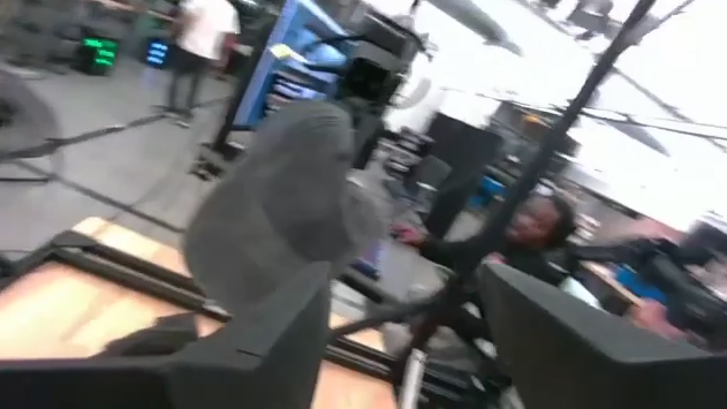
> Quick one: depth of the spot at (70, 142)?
~2.78 m
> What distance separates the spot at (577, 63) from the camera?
~4.16 m
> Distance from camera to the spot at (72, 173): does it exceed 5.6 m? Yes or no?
No
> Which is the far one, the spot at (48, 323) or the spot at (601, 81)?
The spot at (601, 81)
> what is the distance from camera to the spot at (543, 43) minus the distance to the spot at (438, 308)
~3.40 m
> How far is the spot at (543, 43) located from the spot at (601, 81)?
~4.20 m
